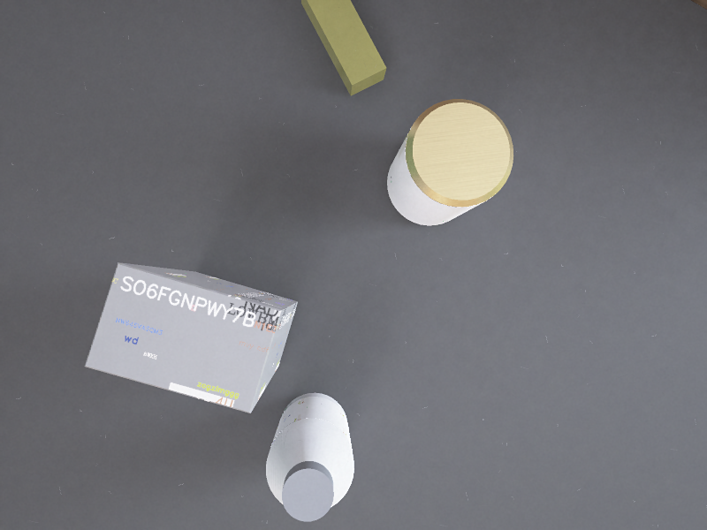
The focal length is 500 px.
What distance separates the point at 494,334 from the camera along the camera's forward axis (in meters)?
0.444

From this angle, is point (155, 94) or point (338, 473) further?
point (155, 94)

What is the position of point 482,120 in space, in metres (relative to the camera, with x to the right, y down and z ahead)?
(0.087, -0.097, 0.338)

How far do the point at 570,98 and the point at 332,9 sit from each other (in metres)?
0.226

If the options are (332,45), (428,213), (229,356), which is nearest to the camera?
(229,356)

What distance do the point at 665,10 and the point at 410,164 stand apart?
328 mm

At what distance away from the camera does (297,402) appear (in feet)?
1.343

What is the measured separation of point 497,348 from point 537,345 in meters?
0.036

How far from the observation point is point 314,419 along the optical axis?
0.347 metres

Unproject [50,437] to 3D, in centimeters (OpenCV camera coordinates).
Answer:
(-25.2, 14.4, 41.9)

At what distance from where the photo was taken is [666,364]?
45.1cm

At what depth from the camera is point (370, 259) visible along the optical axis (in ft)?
1.445

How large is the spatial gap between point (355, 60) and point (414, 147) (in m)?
0.134

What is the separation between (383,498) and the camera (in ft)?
1.417

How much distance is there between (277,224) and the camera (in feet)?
1.435

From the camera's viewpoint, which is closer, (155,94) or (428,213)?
(428,213)

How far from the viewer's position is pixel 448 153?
0.336m
